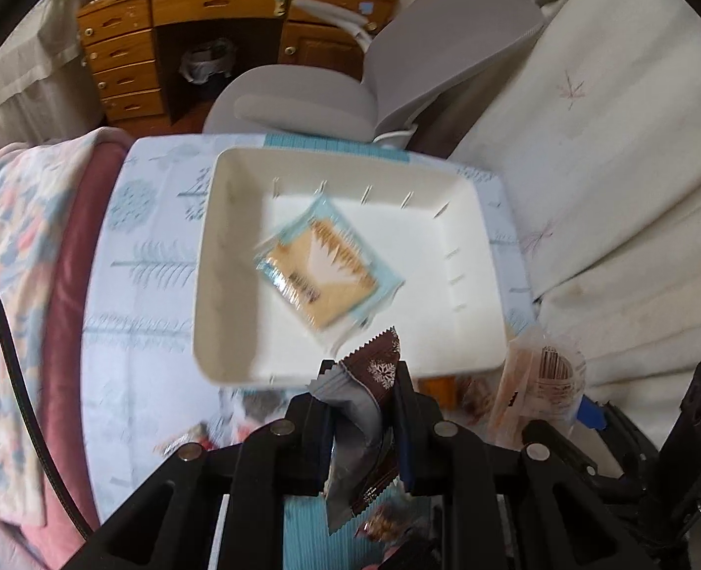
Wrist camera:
<question>Order the point at (531, 190) and the point at (322, 269) by distance to the camera: which is closest?</question>
<answer>The point at (322, 269).</answer>
<question>Please report the distance between the lens and the point at (125, 358).</question>
<answer>Roughly 27.5cm from the viewpoint.</answer>
<question>In this picture, how far from the camera is the point at (156, 280)?</question>
<answer>Approximately 31.2cm.</answer>
<question>Does the point at (315, 427) appear closer to the camera than the point at (262, 292) in this picture? Return a boolean.</question>
<answer>True</answer>
<question>need distance the point at (156, 280) to the point at (531, 190)</question>
<answer>roughly 58.1cm</answer>
<question>Report the depth value at the point at (220, 118).</question>
<answer>63.3cm.</answer>
<question>how far is it the point at (125, 358) to the point at (262, 292)</question>
<answer>Just about 18.8cm.</answer>
